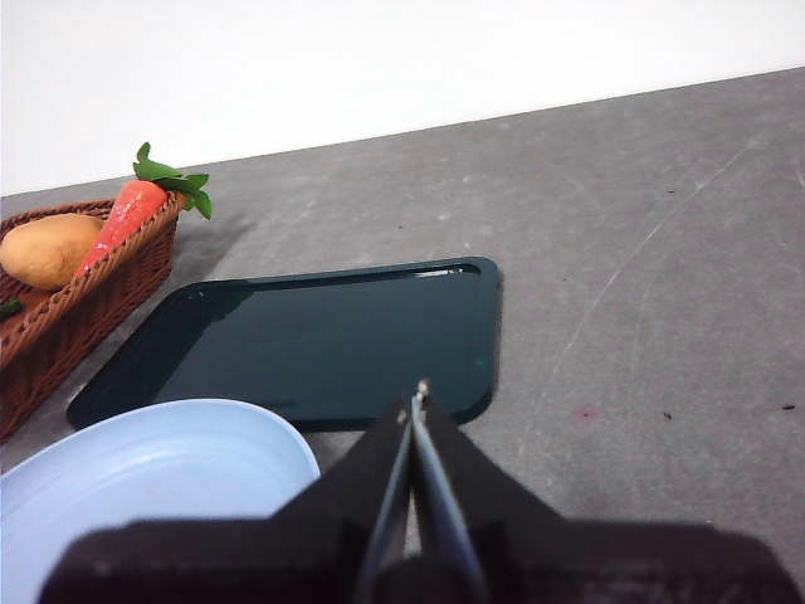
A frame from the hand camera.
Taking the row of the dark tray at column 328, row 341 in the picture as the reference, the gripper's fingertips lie below it.
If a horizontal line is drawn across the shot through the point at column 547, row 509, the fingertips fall above it.
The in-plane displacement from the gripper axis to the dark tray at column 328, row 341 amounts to 0.055 m to the left and 0.087 m down.
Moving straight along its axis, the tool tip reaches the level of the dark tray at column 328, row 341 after 0.231 m.
